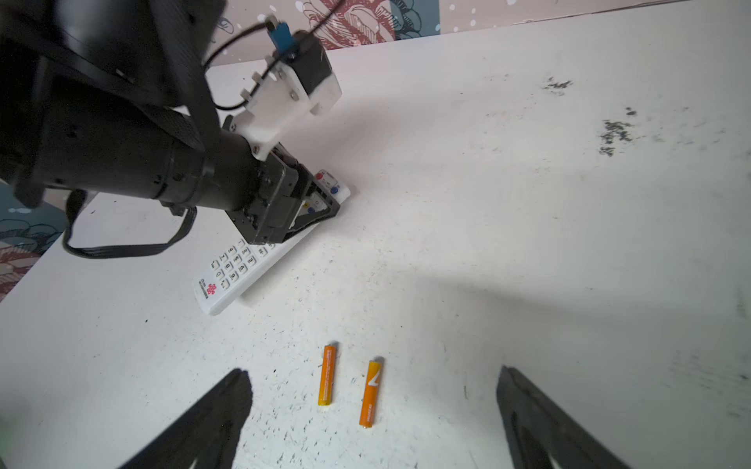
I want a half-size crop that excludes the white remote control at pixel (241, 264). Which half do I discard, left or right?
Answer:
Left.
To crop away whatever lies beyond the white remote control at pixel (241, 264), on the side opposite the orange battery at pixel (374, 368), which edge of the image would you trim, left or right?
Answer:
Left.
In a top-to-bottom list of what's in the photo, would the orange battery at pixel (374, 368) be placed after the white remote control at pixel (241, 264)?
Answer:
Yes.
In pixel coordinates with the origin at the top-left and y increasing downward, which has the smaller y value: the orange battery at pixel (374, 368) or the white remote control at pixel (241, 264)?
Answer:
The white remote control.
